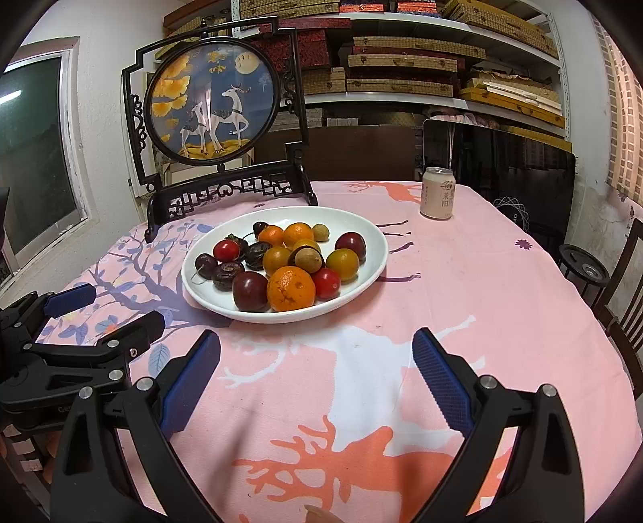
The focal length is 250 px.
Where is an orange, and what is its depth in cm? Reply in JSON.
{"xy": [291, 287], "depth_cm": 21.0}
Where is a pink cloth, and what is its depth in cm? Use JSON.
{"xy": [322, 411], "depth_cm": 15.5}
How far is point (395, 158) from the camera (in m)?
1.058
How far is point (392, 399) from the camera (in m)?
0.155
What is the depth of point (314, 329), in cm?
22.5
